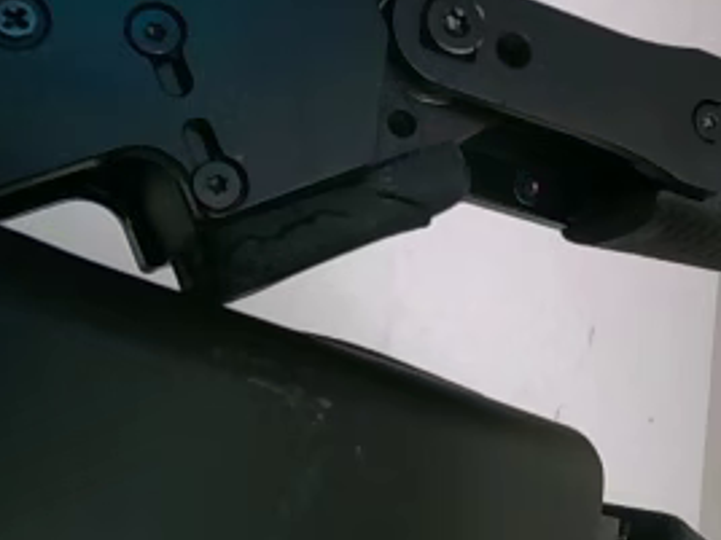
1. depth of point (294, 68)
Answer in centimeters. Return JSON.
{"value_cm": 8.2}
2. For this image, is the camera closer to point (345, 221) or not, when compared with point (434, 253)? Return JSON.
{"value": true}
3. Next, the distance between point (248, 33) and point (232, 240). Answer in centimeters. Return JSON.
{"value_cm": 1.6}
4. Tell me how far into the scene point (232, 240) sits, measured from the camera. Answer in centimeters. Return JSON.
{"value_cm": 8.4}
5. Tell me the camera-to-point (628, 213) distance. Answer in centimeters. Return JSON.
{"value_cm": 9.9}
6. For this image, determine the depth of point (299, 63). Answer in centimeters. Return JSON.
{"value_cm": 8.2}
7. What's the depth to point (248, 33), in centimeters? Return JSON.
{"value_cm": 8.1}
